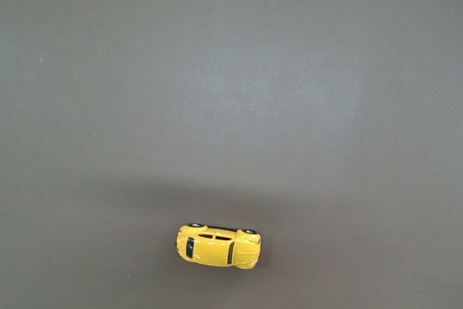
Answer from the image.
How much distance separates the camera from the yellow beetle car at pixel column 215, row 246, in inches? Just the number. 15.1
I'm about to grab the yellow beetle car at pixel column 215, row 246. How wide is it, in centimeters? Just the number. 4.7
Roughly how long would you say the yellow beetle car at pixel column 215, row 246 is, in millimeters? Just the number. 102
